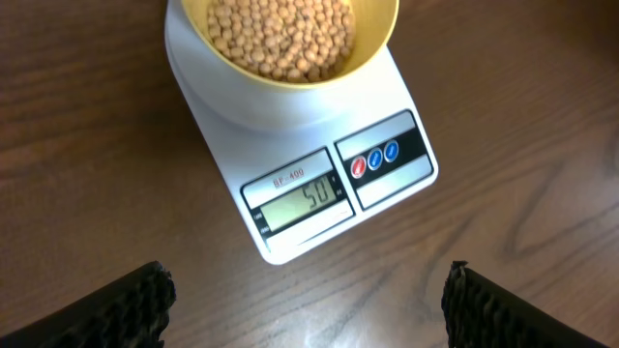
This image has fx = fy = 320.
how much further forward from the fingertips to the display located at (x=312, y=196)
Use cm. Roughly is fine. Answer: 12 centimeters
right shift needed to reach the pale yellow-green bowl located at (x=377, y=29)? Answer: yes
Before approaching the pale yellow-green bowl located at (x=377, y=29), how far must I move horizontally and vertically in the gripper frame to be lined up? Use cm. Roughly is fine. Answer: right: 4 centimeters; up: 7 centimeters
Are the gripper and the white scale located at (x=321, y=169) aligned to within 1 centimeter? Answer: no
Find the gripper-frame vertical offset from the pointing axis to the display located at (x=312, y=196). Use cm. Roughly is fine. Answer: down: 4 centimeters
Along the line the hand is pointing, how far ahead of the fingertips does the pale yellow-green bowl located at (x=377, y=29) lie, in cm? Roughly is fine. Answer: 14 centimeters
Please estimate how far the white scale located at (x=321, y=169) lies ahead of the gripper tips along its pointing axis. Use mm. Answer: 133 millimeters
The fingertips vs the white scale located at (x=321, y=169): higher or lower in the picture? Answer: lower
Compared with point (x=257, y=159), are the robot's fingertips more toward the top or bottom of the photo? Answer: bottom
